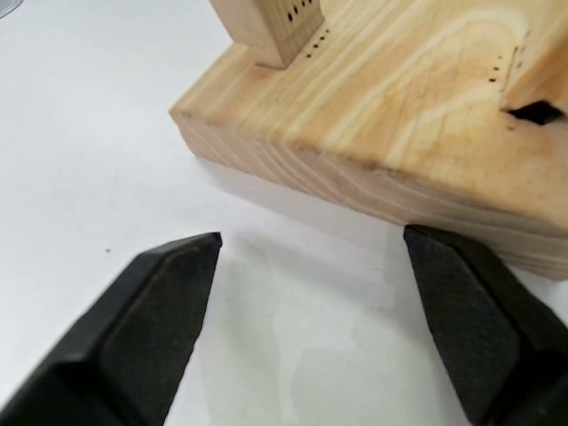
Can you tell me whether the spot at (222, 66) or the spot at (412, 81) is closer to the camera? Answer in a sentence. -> Looking at the spot at (222, 66) and the spot at (412, 81), the camera sits closer to the spot at (412, 81).
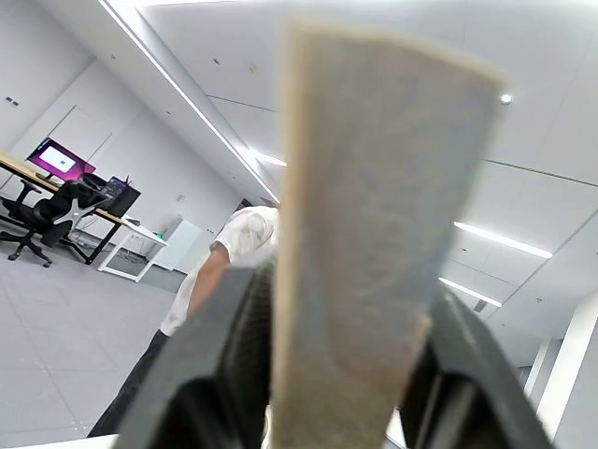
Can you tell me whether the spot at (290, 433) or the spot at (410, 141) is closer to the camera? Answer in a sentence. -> Looking at the spot at (290, 433) and the spot at (410, 141), the camera sits closer to the spot at (410, 141).
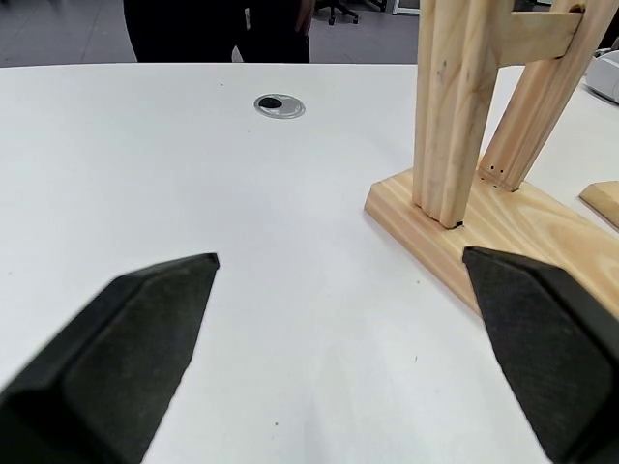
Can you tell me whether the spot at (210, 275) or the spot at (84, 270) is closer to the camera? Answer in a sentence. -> Looking at the spot at (210, 275) and the spot at (84, 270), the camera sits closer to the spot at (210, 275).
